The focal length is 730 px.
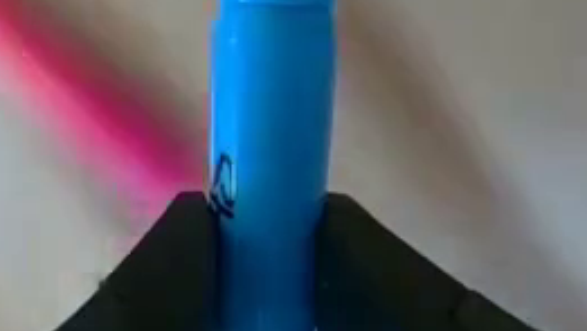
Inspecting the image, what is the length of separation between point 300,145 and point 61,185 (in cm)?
10.4

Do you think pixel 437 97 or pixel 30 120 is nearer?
pixel 437 97

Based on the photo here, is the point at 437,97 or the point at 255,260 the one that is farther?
the point at 437,97

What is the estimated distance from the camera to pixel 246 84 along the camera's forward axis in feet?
0.298

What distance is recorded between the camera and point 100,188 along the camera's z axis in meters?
0.175

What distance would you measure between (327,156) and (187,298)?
3.2 centimetres

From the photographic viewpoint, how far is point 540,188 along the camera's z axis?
14.6 cm

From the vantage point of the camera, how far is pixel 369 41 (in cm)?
14.6

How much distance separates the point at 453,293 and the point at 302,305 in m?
0.026

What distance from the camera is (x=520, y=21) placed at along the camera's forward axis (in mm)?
137

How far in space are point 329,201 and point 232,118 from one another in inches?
0.83

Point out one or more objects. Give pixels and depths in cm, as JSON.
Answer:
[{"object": "blue marker", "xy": [271, 79], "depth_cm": 9.0}, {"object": "pink marker", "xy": [57, 86], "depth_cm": 16.0}]

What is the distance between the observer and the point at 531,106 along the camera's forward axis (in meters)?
0.142

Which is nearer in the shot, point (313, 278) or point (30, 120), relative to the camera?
point (313, 278)

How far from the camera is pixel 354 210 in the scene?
0.102 metres

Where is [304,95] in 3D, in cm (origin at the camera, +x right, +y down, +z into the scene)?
(0.1, -0.9, 9.2)

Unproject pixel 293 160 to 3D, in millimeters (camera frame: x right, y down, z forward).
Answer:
(0, -1, 93)

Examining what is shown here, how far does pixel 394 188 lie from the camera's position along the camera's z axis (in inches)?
6.08
